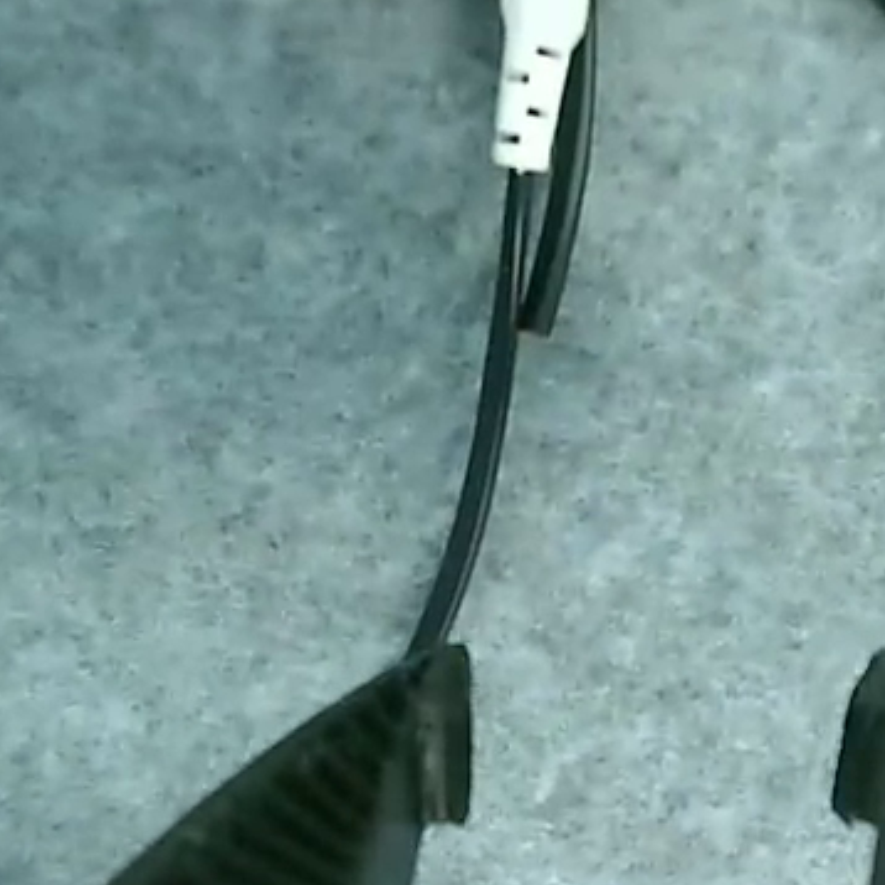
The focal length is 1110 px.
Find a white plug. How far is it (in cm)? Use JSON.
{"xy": [552, 6], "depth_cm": 13.4}
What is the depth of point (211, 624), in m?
0.167
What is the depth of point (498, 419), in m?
0.161
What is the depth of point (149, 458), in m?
0.162
